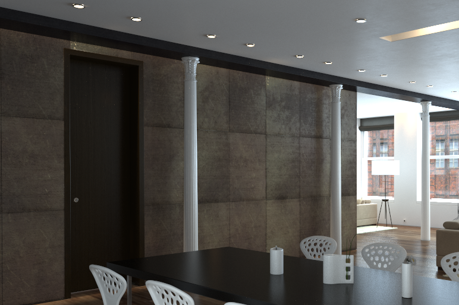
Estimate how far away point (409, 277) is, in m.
2.90
